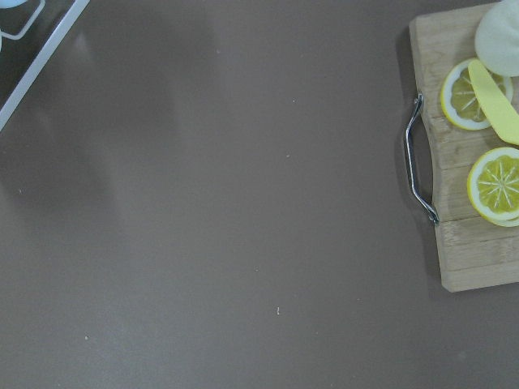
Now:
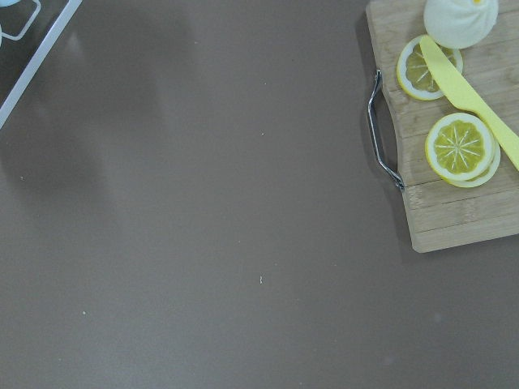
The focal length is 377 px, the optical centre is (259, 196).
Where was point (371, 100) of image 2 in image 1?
[409, 127]
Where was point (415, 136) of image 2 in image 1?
[455, 168]
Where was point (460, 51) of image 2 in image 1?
[511, 79]
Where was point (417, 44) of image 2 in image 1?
[465, 69]
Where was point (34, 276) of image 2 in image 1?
[32, 298]
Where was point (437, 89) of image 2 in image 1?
[483, 119]
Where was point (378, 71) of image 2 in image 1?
[419, 95]
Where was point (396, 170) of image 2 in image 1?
[430, 202]
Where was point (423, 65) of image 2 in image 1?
[470, 91]
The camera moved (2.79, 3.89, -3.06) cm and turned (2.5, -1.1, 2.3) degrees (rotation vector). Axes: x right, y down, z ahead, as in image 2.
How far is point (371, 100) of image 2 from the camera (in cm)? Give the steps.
Match in image 1: (409, 127)
Lens distortion: small
With the camera's turn undone = (409, 127) rotated by (-2.5, 1.1, -2.3) degrees = (414, 137)
Parallax in x = 414 - 371 = 43 px
Pixels from centre = 414 - 259 = 155 px
Depth = (focal length * move right - pixels from centre * move ahead) / parallax = (377 * 2.79 - 155 * (-3.06)) / 43 = (1051.83 - (-474.3)) / 43 = 1526.13 / 43 = 35.5 cm
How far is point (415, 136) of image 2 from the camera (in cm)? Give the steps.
Match in image 1: (455, 168)
Lens distortion: small
With the camera's turn undone = (455, 168) rotated by (-2.5, 1.1, -2.3) degrees = (463, 176)
Parallax in x = 463 - 415 = 48 px
Pixels from centre = 463 - 259 = 204 px
Depth = (focal length * move right - pixels from centre * move ahead) / parallax = (377 * 2.79 - 204 * (-3.06)) / 48 = (1051.83 - (-624.24)) / 48 = 1676.07 / 48 = 34.9 cm
